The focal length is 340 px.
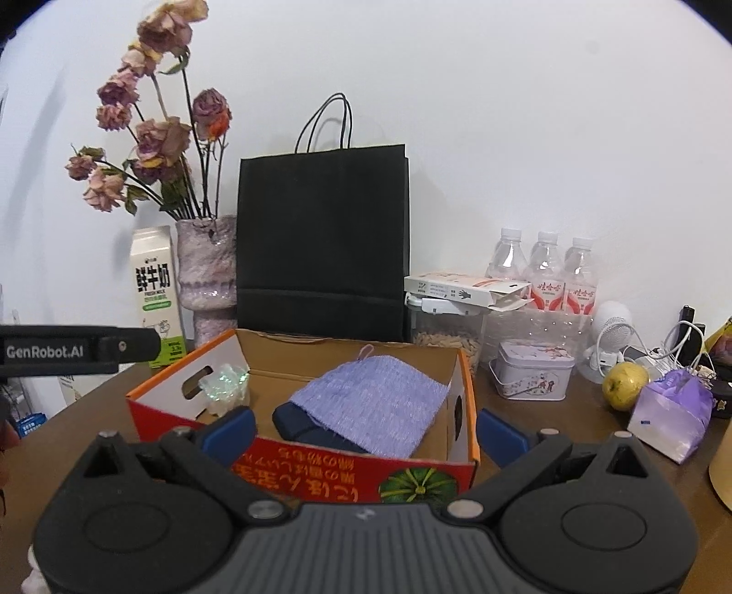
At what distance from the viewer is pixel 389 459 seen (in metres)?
0.224

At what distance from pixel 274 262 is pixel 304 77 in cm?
34.3

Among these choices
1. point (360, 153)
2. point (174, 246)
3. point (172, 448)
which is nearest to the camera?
point (172, 448)

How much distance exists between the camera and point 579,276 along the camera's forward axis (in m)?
0.457

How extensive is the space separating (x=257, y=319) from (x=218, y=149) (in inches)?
13.65

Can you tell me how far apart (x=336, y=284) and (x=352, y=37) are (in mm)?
448

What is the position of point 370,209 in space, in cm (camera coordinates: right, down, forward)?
(0.4, -15.0, 41.2)

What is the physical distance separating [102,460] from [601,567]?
11.1 centimetres

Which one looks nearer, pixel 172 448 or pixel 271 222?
pixel 172 448

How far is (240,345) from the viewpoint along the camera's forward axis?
484mm

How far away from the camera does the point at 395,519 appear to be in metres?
0.053

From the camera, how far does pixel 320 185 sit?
0.422 m

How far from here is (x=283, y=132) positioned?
0.507m

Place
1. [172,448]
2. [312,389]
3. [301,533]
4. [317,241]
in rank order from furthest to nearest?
[317,241] > [312,389] > [172,448] > [301,533]

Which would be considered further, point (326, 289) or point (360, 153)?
point (326, 289)

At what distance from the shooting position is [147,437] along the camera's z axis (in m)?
0.280

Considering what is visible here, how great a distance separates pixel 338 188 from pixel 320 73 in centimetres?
26.5

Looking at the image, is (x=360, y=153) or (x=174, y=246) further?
(x=174, y=246)

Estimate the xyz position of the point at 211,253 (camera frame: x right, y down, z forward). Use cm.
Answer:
(-23.7, -11.5, 47.0)

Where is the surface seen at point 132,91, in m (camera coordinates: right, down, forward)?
(-0.324, -0.328, 0.295)

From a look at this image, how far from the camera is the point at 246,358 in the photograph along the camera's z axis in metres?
0.491

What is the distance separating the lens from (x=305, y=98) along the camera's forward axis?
48.0 centimetres

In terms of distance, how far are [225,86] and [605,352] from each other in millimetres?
839
